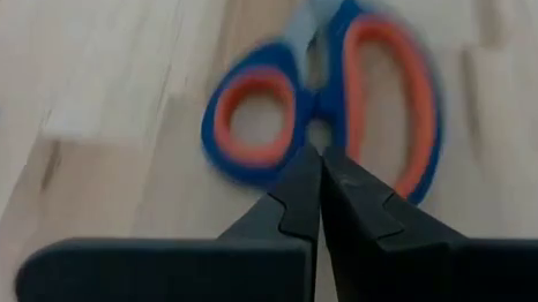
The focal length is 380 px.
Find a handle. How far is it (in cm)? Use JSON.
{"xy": [266, 73], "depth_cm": 14.0}
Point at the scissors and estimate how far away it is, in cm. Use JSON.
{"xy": [335, 22], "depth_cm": 15.4}
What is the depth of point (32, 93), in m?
0.147
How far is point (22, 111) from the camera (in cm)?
14.4
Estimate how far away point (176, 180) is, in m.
0.131
